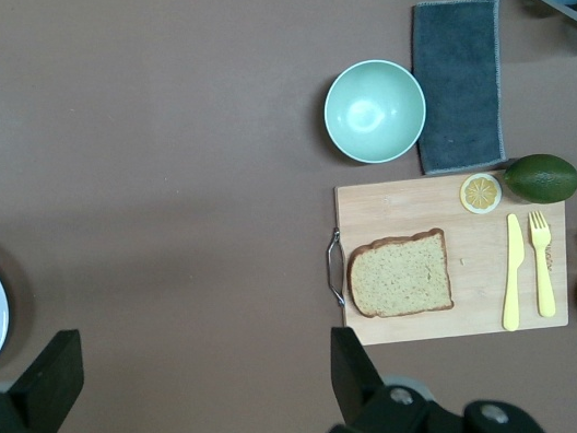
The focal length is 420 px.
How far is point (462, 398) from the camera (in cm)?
63.0
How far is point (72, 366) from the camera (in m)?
0.142
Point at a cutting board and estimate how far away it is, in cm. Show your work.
Pixel: (377, 211)
Edge pixels: (447, 176), (460, 335)
Size in pixels = √((460 − 447)² + (335 − 176)²) = 160 px
Actual size ≈ 23.5 cm
Depth = focal length × actual size / size in pixels = 420 × 23.5 / 160 = 61.7 cm
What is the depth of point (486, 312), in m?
0.613
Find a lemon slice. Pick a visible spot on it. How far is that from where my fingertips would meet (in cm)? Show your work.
Where the fingertips would meet: at (207, 335), depth ≈ 16.4 cm
Lemon slice: at (481, 192), depth ≈ 59.6 cm
Ahead = object depth − fingertip depth = 59.6 − 16.4 = 43.2 cm
Right of the fingertips ≈ 36.0 cm
Down from the fingertips ≈ -4.3 cm
Straight-line distance = √(ahead² + right² + down²) = √(43.2² + 36.0² + (-4.3)²) = 56.4 cm
